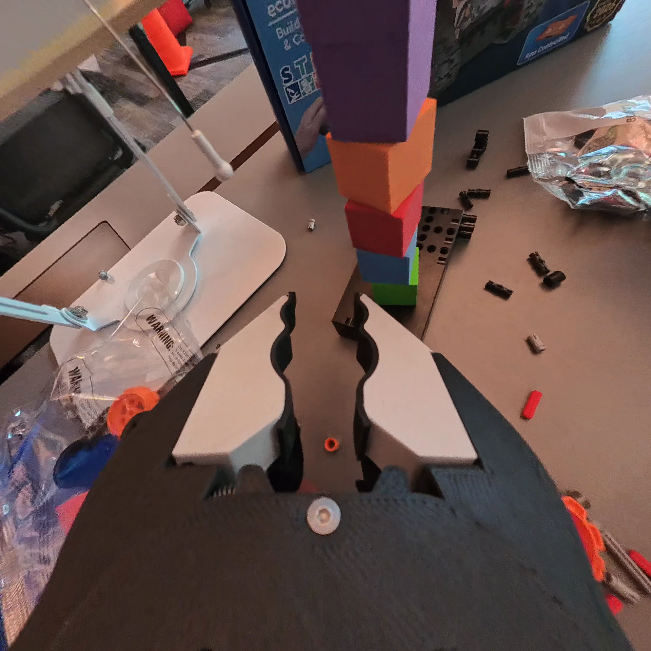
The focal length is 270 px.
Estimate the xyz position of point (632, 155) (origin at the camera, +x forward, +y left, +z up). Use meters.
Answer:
(0.186, -0.209, 0.115)

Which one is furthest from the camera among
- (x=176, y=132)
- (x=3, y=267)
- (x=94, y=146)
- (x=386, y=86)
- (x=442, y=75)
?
(x=3, y=267)

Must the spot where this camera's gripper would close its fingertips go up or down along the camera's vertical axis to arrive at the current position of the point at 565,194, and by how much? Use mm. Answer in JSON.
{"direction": "up", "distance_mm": 71}

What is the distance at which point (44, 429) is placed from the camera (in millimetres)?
192

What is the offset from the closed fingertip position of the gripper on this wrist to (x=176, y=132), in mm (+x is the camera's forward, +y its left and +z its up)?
(242, 214, 263)

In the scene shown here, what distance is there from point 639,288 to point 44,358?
48.0 cm

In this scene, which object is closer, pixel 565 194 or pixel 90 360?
pixel 565 194

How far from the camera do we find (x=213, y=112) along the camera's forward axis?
388 mm

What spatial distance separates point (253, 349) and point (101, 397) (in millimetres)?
158

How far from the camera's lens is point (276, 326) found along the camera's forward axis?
4.18 inches

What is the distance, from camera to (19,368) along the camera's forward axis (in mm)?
282

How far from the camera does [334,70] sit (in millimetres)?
70

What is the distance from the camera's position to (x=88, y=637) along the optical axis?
3.7cm

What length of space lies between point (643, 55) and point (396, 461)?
1.286 ft

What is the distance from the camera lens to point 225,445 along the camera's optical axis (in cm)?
6.5

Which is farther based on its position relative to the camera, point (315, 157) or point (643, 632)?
point (315, 157)

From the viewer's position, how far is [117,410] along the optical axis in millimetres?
185

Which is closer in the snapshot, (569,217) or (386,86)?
(386,86)

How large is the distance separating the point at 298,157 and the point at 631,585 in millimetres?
345

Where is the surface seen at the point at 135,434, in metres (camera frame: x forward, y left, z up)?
(0.067, 0.046, -0.027)

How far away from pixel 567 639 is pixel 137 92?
12.111 feet

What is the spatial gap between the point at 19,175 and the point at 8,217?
140mm

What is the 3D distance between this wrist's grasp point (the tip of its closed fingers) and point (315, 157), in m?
0.19

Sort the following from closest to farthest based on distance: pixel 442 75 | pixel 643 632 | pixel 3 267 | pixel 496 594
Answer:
pixel 496 594 < pixel 643 632 < pixel 442 75 < pixel 3 267

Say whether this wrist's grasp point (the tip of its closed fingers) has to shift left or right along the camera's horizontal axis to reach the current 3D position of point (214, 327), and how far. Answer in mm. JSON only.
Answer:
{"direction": "left", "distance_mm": 93}

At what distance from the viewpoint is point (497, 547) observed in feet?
0.15

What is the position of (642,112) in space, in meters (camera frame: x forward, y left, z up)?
(0.193, -0.224, 0.151)
